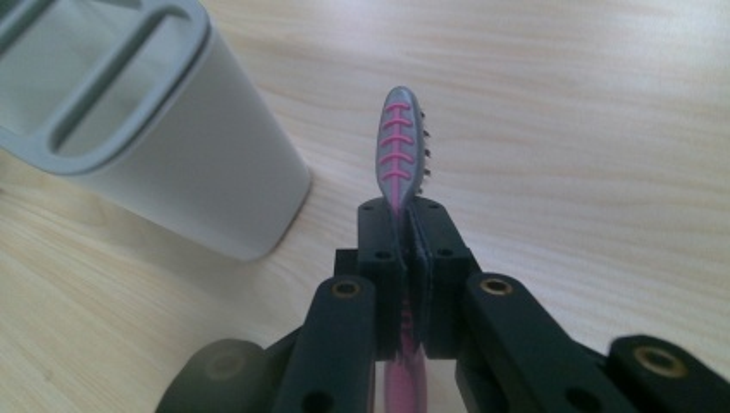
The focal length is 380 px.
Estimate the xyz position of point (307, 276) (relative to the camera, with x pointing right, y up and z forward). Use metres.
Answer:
(-0.031, -0.038, 0.203)

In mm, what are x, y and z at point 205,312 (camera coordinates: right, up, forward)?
(-89, -60, 209)

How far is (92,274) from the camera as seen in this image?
0.239 metres

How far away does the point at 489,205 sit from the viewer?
19.6cm

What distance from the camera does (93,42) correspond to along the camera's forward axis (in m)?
0.201

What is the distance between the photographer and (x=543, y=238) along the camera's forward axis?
0.601 ft

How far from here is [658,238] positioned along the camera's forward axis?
17.1 centimetres

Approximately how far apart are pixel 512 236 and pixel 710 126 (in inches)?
4.49

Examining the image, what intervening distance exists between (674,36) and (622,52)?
2.8cm

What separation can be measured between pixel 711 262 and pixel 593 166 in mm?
64

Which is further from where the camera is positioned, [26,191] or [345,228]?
[26,191]

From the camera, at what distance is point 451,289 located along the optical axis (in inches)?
3.08

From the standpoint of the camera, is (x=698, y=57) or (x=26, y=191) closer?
(x=698, y=57)

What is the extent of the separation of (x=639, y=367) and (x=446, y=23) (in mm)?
254

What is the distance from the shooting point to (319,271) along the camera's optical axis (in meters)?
0.203

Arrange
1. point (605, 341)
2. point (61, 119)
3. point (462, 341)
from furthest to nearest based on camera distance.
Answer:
point (605, 341), point (61, 119), point (462, 341)

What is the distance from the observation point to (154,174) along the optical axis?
127 mm
